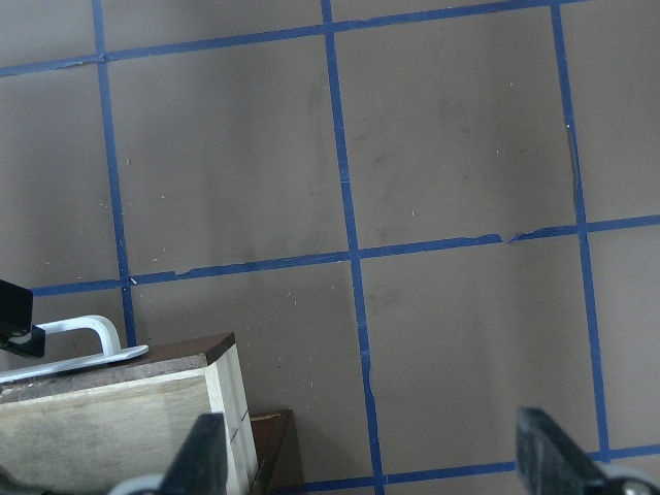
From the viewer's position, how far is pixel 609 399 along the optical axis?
492 mm

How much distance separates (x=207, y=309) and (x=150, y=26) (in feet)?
0.990

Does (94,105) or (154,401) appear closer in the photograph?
(154,401)

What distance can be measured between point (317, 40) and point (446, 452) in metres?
0.446

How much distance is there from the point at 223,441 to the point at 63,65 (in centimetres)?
50.3

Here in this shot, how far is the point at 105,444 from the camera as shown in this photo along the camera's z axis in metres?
0.370

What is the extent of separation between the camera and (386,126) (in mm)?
495

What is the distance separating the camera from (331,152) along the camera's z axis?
1.628 feet

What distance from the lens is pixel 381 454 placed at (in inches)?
19.57

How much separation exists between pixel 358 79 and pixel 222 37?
0.148 m

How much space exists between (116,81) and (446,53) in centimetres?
34.4

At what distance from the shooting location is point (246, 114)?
497 millimetres

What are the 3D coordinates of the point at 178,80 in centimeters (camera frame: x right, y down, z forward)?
(-15.9, -17.5, 49.8)

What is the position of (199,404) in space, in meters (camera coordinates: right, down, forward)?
(-0.099, 0.117, 0.360)

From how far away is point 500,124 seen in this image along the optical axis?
0.493 meters

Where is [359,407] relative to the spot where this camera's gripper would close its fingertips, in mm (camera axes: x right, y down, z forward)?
(17, 107, 336)

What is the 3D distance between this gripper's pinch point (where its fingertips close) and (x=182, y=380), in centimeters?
23.8

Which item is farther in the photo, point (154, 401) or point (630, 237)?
point (630, 237)

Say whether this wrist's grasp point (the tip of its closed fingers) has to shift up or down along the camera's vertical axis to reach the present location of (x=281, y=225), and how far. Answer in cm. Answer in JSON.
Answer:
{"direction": "up", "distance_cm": 8.3}

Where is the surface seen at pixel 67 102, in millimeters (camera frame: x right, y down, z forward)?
(-277, -154, 500)

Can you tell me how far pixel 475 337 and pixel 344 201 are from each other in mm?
195

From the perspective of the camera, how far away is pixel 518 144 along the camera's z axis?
49.3cm

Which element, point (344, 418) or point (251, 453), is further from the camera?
point (344, 418)

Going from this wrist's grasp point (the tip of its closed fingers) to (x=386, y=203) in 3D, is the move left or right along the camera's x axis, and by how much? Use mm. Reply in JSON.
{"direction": "right", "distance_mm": 44}

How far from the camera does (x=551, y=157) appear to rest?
49.3 cm
